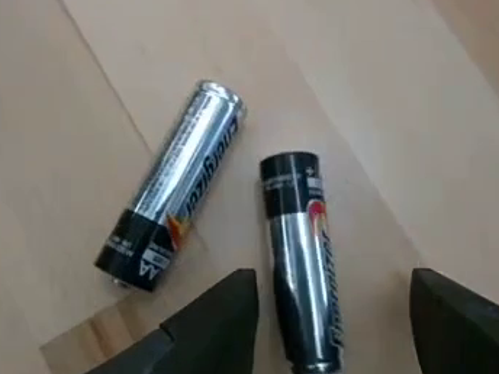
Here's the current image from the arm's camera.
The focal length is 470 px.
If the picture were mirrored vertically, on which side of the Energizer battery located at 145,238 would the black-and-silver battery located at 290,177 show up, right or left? right
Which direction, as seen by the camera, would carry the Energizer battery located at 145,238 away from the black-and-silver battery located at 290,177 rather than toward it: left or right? left
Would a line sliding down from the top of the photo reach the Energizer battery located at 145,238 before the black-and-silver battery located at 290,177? no
